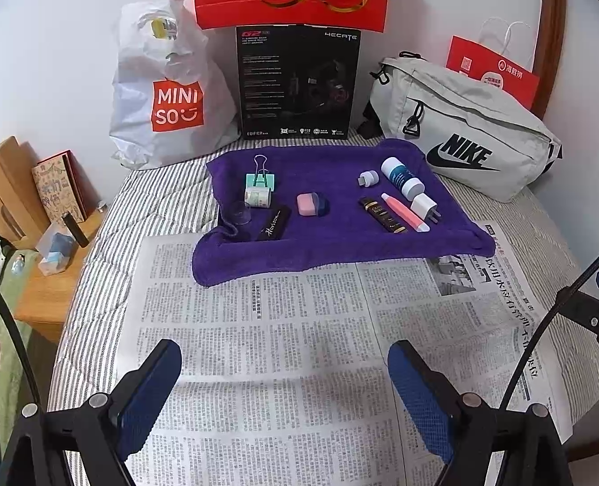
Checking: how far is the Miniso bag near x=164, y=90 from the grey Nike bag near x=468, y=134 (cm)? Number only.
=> 50.6
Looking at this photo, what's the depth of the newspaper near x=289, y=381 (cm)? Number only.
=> 22.1
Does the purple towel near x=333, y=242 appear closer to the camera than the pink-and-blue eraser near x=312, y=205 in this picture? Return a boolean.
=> true
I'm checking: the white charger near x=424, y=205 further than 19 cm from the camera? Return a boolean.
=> true
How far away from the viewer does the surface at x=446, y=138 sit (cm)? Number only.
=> 41.1
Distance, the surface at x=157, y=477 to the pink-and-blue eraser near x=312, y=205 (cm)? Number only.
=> 35.3
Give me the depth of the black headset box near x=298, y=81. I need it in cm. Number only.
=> 43.1
